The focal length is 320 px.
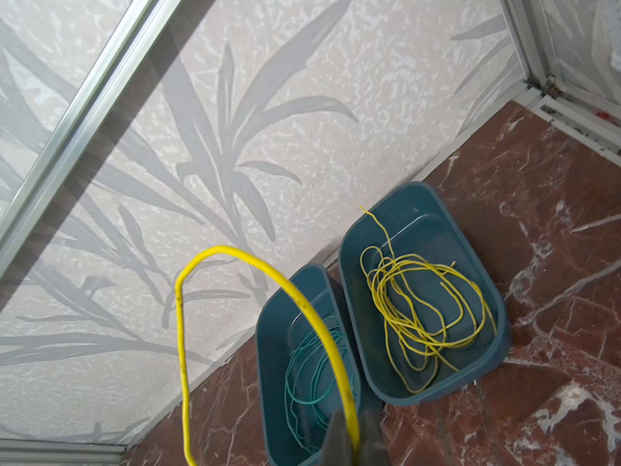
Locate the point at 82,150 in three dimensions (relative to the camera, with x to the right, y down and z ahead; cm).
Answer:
(-25.2, -8.6, 40.0)

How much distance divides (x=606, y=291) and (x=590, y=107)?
10.22 inches

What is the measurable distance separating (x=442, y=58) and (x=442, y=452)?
18.23 inches

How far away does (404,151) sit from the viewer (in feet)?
1.696

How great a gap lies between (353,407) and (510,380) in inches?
11.73

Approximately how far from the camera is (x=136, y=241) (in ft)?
1.763

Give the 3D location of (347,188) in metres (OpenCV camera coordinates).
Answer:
(0.066, -0.069, 0.542)

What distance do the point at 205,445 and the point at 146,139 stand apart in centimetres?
51.2

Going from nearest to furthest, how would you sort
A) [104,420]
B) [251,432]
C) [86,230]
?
[86,230]
[251,432]
[104,420]

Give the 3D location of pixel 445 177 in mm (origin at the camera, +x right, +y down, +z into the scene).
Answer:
(206, -78, 466)

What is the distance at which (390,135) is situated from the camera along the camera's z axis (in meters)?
0.495

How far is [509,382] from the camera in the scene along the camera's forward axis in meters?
0.298

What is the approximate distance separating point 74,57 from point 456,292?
48.9cm

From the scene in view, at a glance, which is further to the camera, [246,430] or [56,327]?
[56,327]

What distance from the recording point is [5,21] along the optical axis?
1.173ft

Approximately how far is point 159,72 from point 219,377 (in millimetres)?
531

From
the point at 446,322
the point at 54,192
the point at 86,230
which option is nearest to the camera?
the point at 446,322

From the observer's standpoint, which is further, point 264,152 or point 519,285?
point 264,152

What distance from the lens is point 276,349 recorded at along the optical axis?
0.533m

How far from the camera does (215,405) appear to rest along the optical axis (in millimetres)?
653

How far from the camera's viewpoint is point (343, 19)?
395 mm

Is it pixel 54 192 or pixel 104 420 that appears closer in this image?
pixel 54 192

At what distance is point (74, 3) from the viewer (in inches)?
14.00
